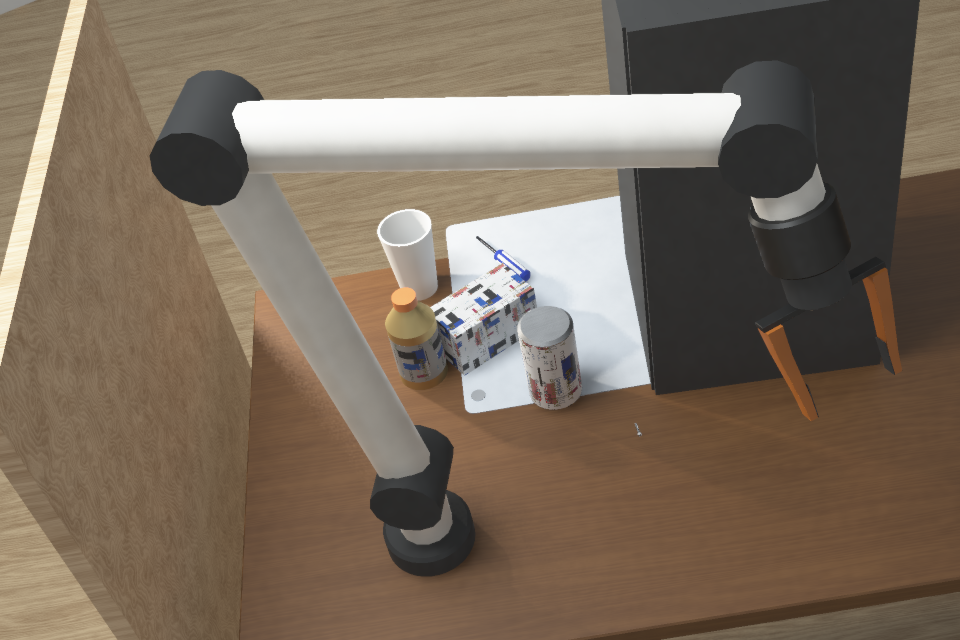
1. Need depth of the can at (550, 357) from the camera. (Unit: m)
1.49 meters
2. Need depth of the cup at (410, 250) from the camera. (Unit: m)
1.65 meters
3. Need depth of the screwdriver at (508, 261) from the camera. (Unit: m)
1.73 meters
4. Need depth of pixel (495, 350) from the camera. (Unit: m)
1.63 meters
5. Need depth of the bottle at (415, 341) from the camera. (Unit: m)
1.55 meters
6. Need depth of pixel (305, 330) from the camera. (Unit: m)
1.18 meters
